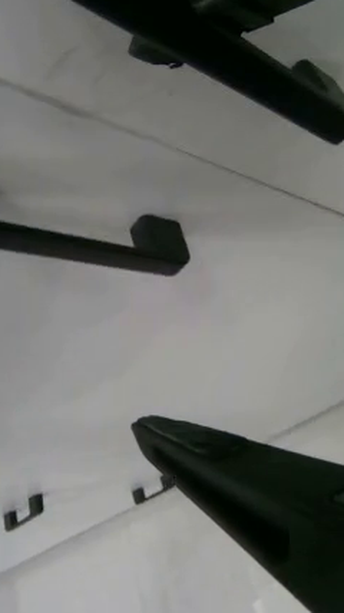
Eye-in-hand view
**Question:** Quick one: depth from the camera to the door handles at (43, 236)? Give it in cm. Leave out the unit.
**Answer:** 13.4

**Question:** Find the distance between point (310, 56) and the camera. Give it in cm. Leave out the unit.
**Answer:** 12.5

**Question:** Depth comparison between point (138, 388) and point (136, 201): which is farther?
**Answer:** point (138, 388)

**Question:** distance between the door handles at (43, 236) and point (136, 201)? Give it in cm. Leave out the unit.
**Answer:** 3.6

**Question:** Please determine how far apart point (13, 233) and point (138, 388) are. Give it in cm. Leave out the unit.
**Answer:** 23.8

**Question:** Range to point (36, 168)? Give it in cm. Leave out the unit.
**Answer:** 13.0

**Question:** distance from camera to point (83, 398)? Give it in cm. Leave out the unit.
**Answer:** 33.7

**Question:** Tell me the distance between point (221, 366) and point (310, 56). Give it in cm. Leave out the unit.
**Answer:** 26.1

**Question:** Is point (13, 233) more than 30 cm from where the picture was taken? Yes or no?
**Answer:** no

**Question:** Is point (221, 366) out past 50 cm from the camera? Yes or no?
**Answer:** no

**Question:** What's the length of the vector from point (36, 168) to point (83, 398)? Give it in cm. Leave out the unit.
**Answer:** 23.3

